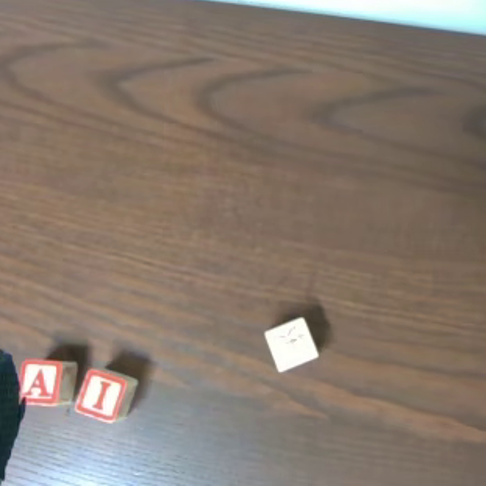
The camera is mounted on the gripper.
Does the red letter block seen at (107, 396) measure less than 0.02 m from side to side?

No.

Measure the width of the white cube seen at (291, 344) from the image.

Close to 0.030 m.

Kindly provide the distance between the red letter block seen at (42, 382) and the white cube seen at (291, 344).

About 0.183 m.

